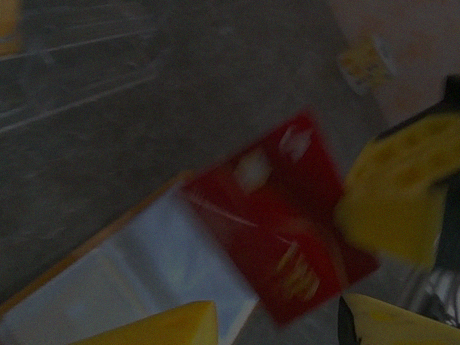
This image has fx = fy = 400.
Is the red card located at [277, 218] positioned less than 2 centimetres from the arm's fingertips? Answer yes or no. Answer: No
